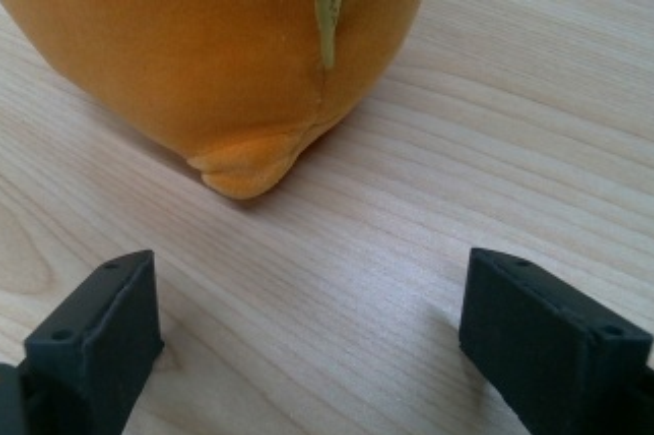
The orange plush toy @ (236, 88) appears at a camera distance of 9.3 centimeters.
